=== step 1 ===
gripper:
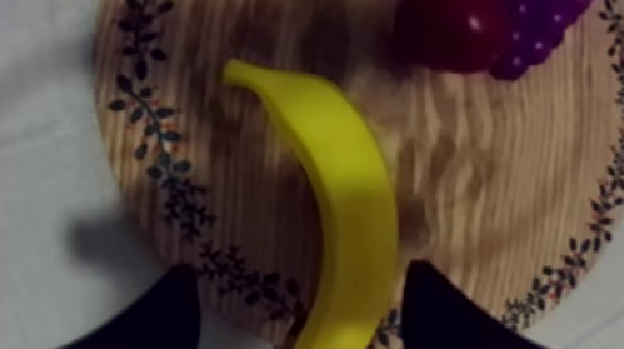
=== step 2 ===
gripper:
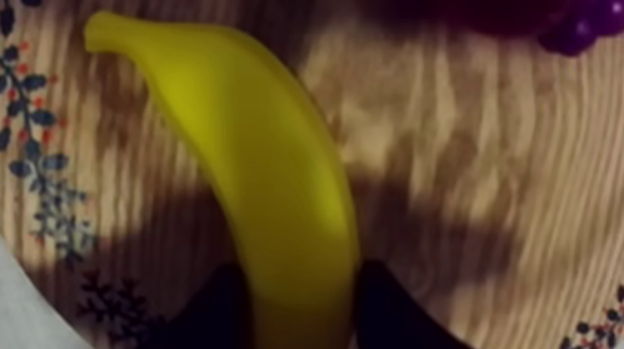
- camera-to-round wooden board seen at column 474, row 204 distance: 15.3 cm.
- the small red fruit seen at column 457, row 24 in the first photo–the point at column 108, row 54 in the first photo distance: 14.7 cm.
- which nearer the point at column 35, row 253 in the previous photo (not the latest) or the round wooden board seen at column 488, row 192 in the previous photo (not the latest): The point at column 35, row 253 in the previous photo (not the latest).
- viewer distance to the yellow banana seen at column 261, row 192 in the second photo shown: 10.8 cm.
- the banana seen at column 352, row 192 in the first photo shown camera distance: 18.3 cm.
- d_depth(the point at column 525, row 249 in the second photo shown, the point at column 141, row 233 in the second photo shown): 2.2 cm.
